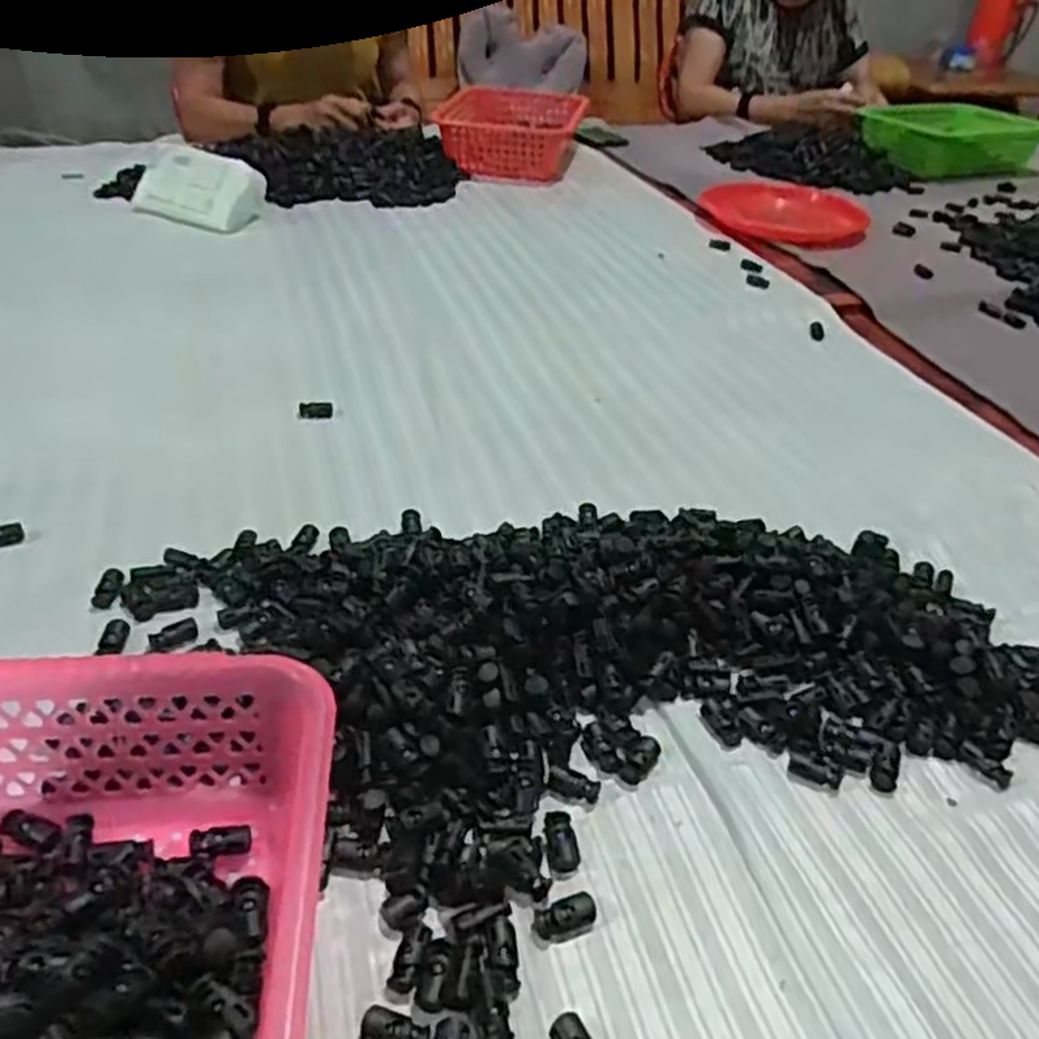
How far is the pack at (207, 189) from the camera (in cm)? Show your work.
Edge pixels: (141, 176), (261, 209)
Actual size ~ 15.7 cm
Apparent size = sqrt((261 - 141)**2 + (209 - 176)**2) = 124 px
Focal length ~ 870 px
Distance from the camera = focal length * actual size / apparent size = 870 * 15.7 / 124 = 110.2 cm
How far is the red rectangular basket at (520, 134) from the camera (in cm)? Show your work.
Edge pixels: (432, 116), (577, 128)
Actual size ~ 22.6 cm
Apparent size = sqrt((577 - 432)**2 + (128 - 116)**2) = 145 px
Distance from the camera = focal length * actual size / apparent size = 870 * 22.6 / 145 = 135.6 cm
